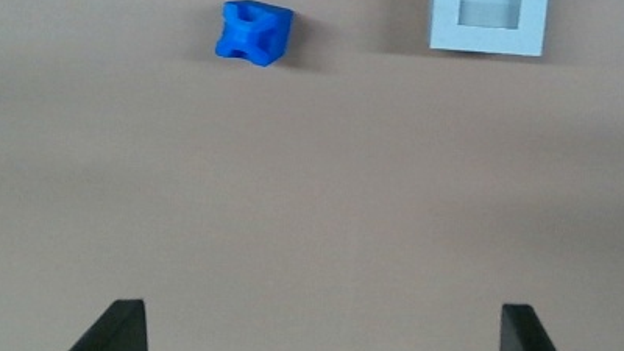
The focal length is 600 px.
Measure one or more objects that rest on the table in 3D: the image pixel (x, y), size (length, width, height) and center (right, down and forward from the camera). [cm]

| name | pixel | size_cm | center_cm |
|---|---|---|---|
| small blue plastic block | [255, 31] | [4.9, 4.8, 9.4] | [-4.5, -12.4, 51.3] |

